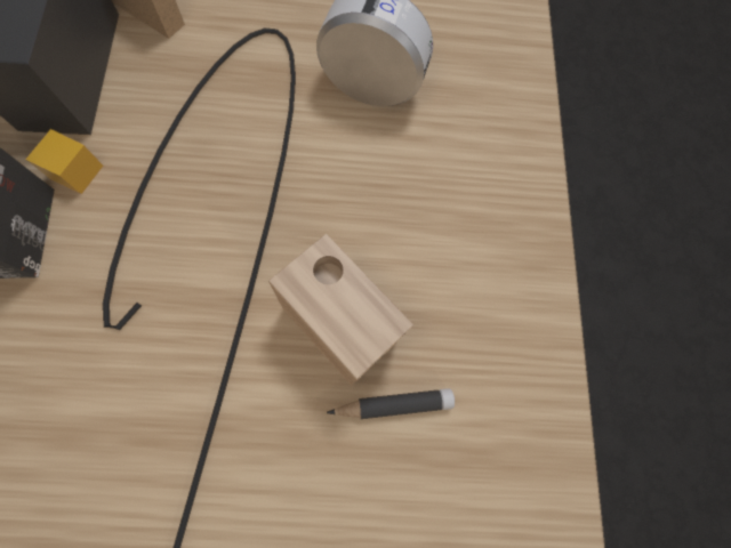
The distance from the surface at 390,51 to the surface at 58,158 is 9.6 inches.
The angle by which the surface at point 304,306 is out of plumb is 90°.
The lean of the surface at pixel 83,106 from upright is 0°.
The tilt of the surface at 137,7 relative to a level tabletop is 90°.
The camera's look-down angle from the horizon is 72°.
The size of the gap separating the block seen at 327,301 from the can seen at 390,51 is 5.8 inches.
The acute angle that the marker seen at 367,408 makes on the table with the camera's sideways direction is 6°.
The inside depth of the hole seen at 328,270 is 0.6 inches.
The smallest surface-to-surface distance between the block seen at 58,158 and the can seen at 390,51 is 7.2 inches.
